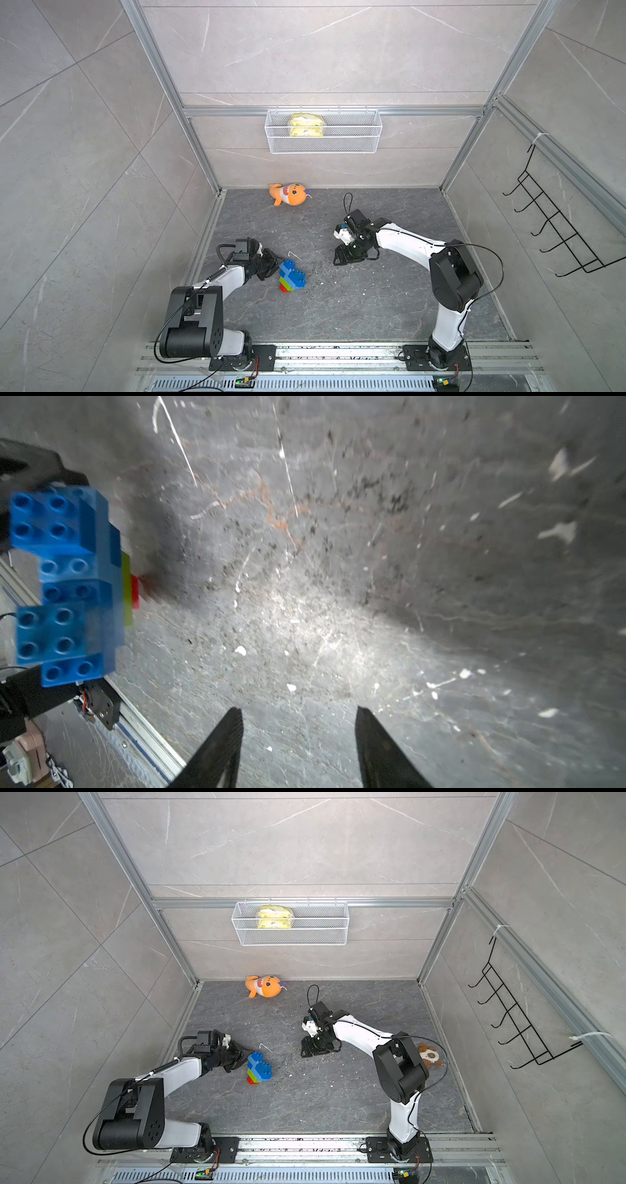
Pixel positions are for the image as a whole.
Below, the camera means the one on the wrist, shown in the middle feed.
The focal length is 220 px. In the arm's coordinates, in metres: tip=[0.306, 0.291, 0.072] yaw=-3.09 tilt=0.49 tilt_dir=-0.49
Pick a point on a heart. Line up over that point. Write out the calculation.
Heart: at (67, 571)
Going straight down, the gripper lands at: (340, 654)
Offset right in the image ≈ -0.156 m
Offset up in the image ≈ 0.050 m
Image right, in the arm's axes = (cos(yaw), sin(yaw)) = (cos(-3.09), sin(-3.09)) = (-0.999, -0.052)
Image up, in the arm's axes = (-sin(yaw), cos(yaw)) = (0.052, -0.999)
Move = offset right · image right + offset up · image up = -0.156 · (-0.999, -0.052) + 0.050 · (0.052, -0.999) = (0.158, -0.042) m
Goal = tip + move = (0.306, 0.291) + (0.158, -0.042) = (0.464, 0.249) m
Distance to move = √(0.158² + (-0.042)²) = 0.163 m
Lined up before the move (within 0.02 m)? 0.163 ≥ 0.02, so no
